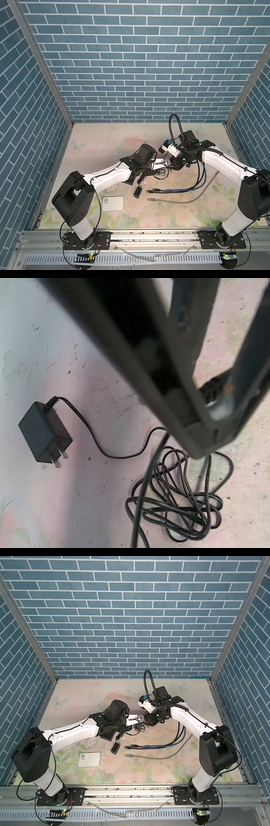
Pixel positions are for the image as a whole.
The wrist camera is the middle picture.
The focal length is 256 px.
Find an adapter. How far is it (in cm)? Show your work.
Pixel: (43, 435)
Edge pixels: (27, 443), (63, 426)
Span in pixels = sqrt((63 - 27)^2 + (443 - 426)^2) = 40 px
Physical span ≈ 4.0 cm
Depth = focal length * physical span / span in pixels = 256 * 4.0 / 40 = 25.6 cm
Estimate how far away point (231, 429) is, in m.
0.070
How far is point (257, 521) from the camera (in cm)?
17.6
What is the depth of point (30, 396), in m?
0.311
